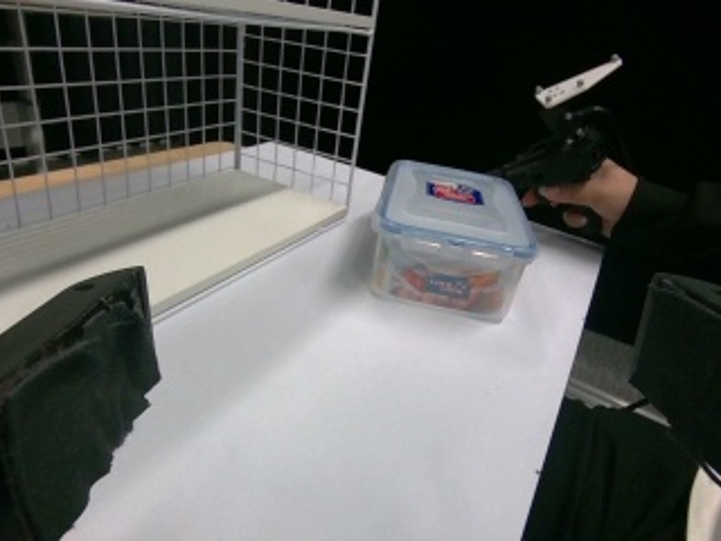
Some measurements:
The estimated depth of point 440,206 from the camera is 40.4 cm.
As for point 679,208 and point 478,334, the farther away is point 679,208.
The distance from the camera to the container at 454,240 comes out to 35.4 cm.
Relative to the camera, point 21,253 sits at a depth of 34.3 cm.
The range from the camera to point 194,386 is 27.5 cm.
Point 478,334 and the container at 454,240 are 7.5 cm apart.
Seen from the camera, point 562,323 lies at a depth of 40.4 cm.
